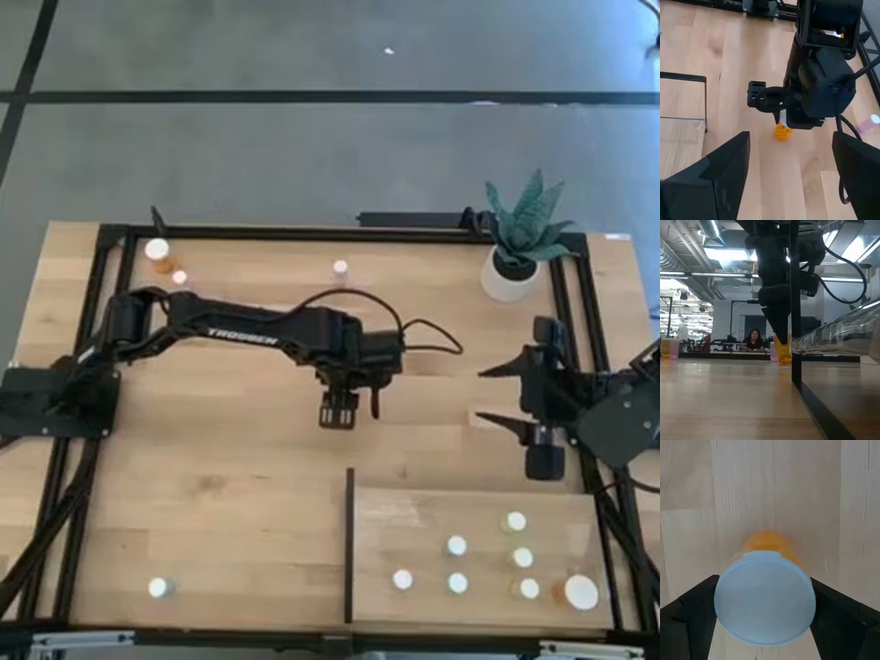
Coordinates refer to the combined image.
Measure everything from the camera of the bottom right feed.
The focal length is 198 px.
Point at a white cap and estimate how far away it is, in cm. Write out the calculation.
Location: (764, 595)
Opposite edges: (731, 566), (799, 635)
Apparent size = sqrt((799 - 731)**2 + (635 - 566)**2) = 97 px
True size ~ 4.3 cm
Distance from the camera = focal length * true size / apparent size = 198 * 4.3 / 97 = 8.8 cm
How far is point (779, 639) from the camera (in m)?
0.089
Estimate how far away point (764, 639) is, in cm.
9.0
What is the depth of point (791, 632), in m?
0.088
